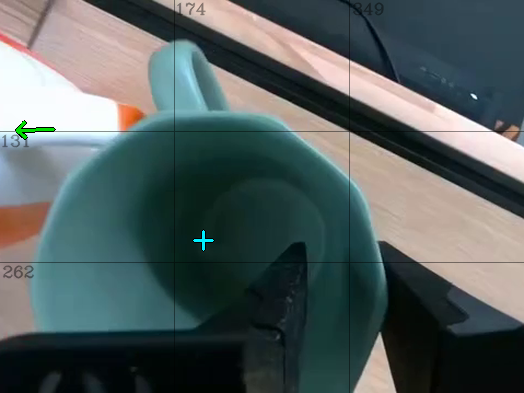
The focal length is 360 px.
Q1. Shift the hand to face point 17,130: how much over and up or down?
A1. 92 mm to the left; 39 mm up

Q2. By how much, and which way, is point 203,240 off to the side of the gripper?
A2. 55 mm to the left

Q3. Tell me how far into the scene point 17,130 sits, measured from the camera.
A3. 98 mm

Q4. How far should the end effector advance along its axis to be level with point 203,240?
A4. 38 mm

